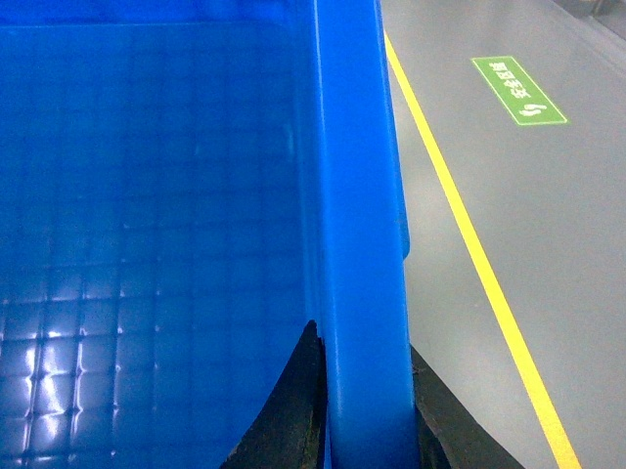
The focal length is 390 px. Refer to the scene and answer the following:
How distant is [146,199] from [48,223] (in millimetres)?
60

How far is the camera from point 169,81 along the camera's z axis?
26.4cm

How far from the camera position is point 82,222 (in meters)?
0.240

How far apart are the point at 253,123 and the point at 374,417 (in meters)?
0.225

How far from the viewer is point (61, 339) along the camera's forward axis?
225 millimetres

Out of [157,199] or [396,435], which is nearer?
[396,435]

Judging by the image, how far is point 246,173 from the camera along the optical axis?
251 millimetres

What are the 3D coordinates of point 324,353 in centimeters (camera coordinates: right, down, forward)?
(0.1, 2.2, 7.9)

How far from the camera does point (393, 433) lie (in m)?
0.070

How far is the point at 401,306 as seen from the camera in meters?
0.075

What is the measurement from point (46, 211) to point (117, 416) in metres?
0.132

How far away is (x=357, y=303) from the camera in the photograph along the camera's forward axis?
2.98 inches

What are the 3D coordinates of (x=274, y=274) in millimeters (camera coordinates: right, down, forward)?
(-28, 18, 236)

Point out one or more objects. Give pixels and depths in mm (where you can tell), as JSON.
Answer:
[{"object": "gridded inner floor", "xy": [148, 245], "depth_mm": 239}, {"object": "green floor sign", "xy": [518, 90]}]

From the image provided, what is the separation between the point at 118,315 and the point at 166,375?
46mm

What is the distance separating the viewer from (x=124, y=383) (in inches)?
8.65

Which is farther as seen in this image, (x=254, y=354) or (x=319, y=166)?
(x=254, y=354)
